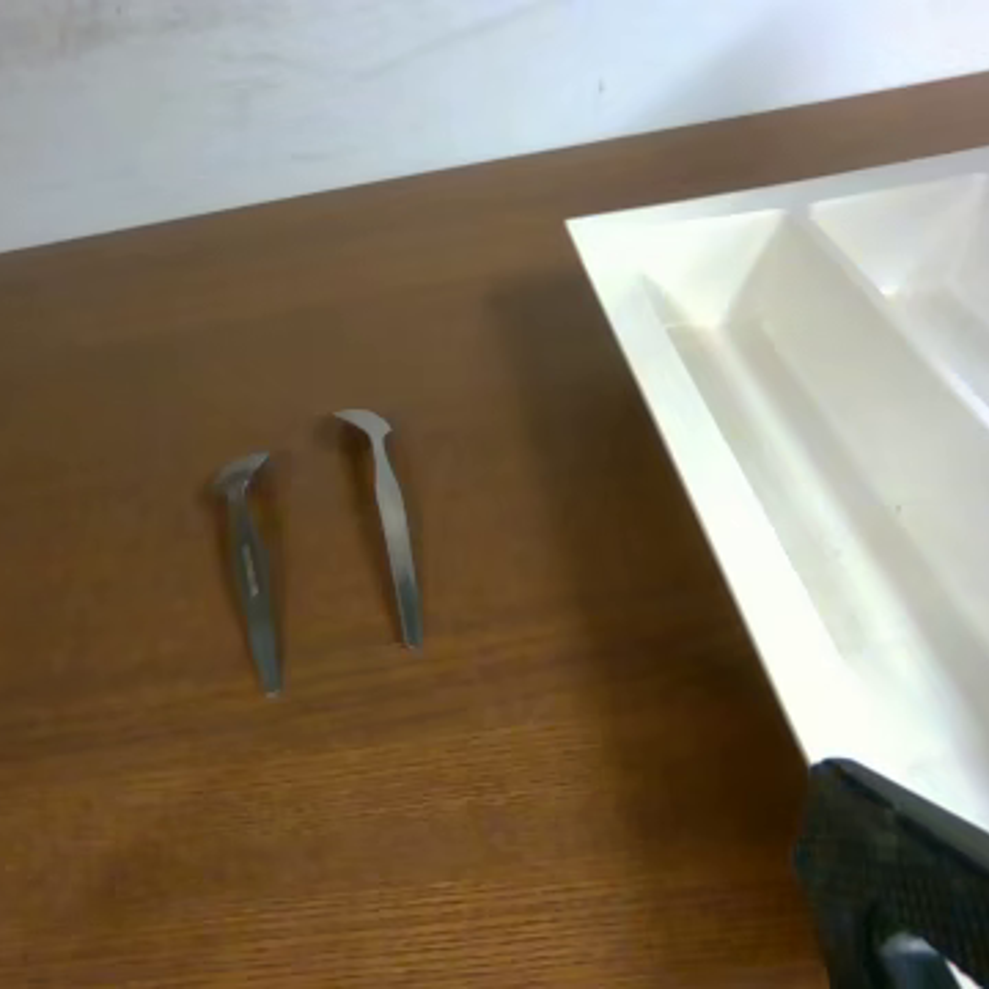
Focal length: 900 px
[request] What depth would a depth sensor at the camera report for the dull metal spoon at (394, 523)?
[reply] The depth is 336 millimetres.
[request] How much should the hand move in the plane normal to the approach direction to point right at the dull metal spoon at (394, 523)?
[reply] It's 4 millimetres to the right and 85 millimetres down in the gripper's frame.
